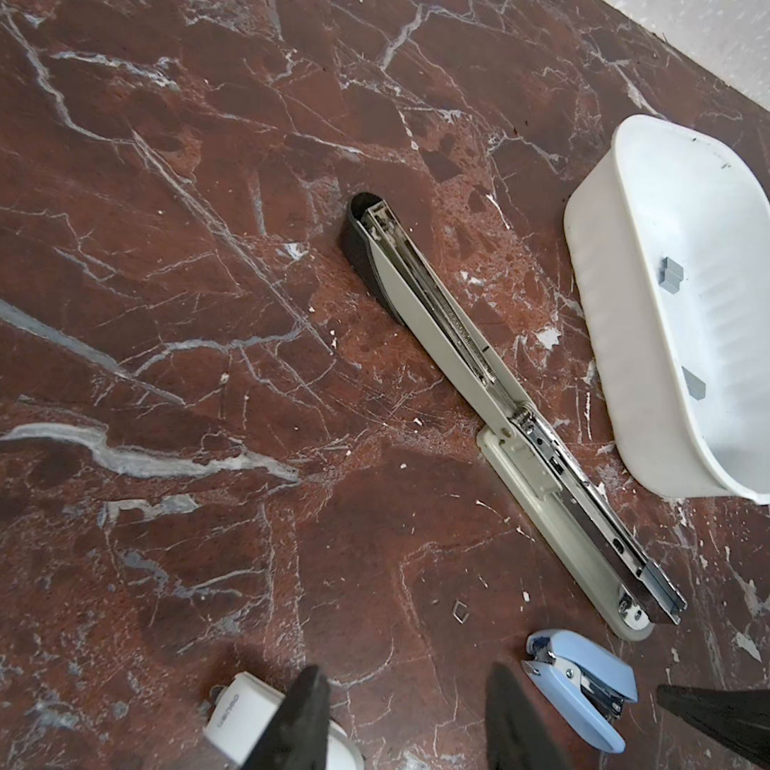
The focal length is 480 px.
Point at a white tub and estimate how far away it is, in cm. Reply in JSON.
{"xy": [721, 342], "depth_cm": 38.6}
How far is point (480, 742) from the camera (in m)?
0.234
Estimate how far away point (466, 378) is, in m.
0.259
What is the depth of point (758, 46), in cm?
54.8
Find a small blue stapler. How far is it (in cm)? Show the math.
Pixel: (585, 680)
Opposite edges: (558, 709), (617, 657)
Span in pixels = sqrt((617 - 558)^2 + (709 - 657)^2) = 79 px
Physical span ≈ 4.0 cm
Distance = focal length * physical span / span in pixels = 480 * 4.0 / 79 = 24.3 cm
